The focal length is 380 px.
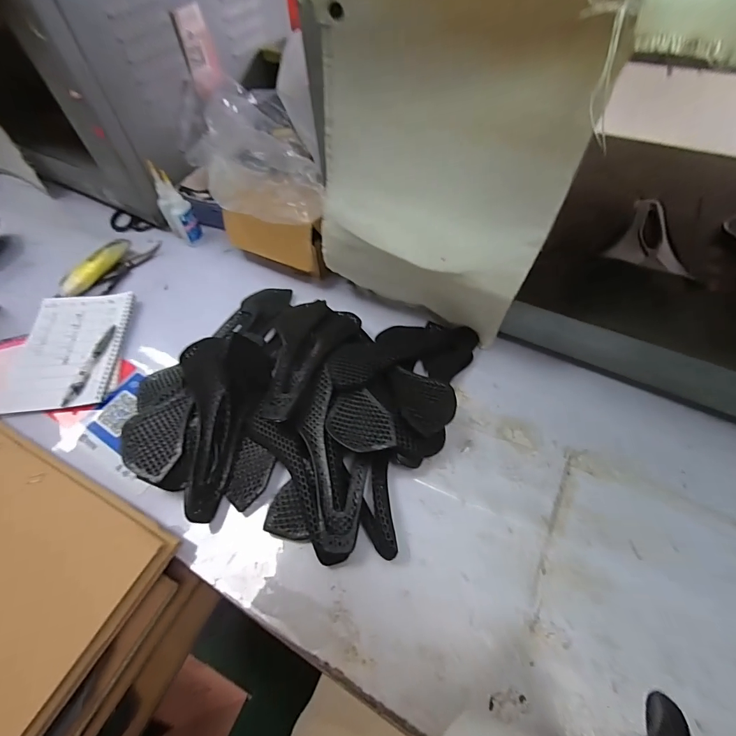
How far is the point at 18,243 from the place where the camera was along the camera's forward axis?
0.768 m

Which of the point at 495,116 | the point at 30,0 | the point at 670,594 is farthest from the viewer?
the point at 30,0

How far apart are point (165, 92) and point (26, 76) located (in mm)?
199

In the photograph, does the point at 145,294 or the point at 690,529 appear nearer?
the point at 690,529

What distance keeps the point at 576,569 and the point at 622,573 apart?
4.7 cm

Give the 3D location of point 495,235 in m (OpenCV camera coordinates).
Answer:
(0.135, -0.140, 0.397)

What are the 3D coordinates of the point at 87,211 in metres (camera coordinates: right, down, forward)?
(-0.637, -0.355, 0.851)

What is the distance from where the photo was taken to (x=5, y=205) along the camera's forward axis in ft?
2.778

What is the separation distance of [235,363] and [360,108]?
328 mm

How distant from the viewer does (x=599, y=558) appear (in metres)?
0.400

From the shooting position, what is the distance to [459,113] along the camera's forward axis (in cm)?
36.1

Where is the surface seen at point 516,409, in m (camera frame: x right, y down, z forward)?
(0.199, 0.056, 0.502)

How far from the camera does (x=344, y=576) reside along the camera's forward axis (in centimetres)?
40.4

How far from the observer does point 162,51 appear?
2.014 ft

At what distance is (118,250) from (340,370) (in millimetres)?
510

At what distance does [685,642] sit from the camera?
35.6cm

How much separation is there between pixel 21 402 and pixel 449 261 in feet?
2.031

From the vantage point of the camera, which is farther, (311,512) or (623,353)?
(623,353)

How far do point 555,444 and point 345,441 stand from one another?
0.267 metres

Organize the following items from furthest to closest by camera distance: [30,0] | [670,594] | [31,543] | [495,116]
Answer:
[30,0] → [31,543] → [670,594] → [495,116]

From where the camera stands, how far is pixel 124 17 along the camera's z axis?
550mm

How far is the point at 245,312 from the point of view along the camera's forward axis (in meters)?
0.593

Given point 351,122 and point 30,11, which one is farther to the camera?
point 30,11
